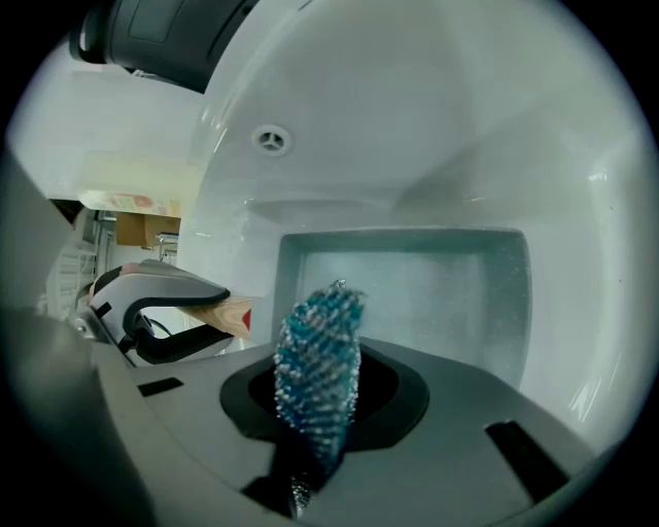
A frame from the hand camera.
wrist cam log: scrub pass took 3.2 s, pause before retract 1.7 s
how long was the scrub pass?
3.2 s

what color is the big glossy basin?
The basin is white.

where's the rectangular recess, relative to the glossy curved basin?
inside the basin

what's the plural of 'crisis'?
crises

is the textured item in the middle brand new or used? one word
Unknown

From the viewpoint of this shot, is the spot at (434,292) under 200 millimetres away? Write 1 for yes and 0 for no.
1

